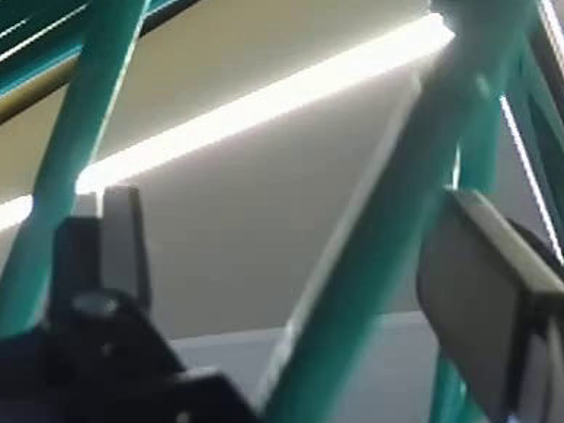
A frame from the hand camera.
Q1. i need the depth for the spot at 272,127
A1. Close to 259.8 cm.

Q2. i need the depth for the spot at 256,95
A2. Close to 262.9 cm.

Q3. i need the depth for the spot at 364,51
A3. Close to 237.1 cm.

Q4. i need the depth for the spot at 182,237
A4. Close to 280.4 cm.

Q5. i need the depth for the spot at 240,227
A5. Close to 261.1 cm.

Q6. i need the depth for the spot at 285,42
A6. Close to 265.8 cm.

